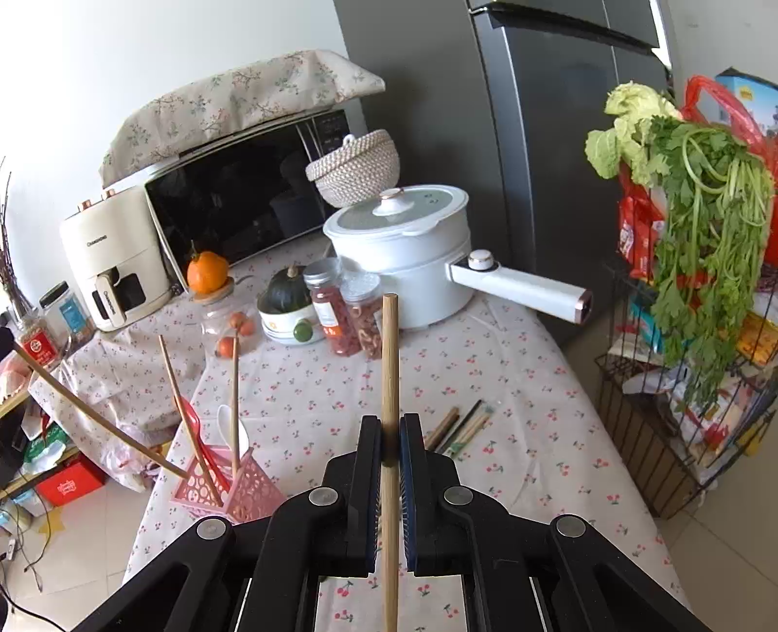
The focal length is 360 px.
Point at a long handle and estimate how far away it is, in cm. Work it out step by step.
Location: (521, 287)
Endpoints: (513, 302), (522, 271)
Apparent span = √((522 - 513)² + (302 - 271)²) = 32 px
Real span ≈ 4.2 cm
Depth = focal length · real span / apparent span = 360 · 4.2 / 32 = 47.2 cm
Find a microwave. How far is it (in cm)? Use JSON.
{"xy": [243, 195], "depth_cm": 65.9}
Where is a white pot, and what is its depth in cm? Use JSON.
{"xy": [404, 243], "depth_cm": 48.3}
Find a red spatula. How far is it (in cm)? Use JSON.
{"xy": [196, 427], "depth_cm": 32.7}
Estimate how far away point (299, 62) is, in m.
0.566
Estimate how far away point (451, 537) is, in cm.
6.9
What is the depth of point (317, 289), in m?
0.510
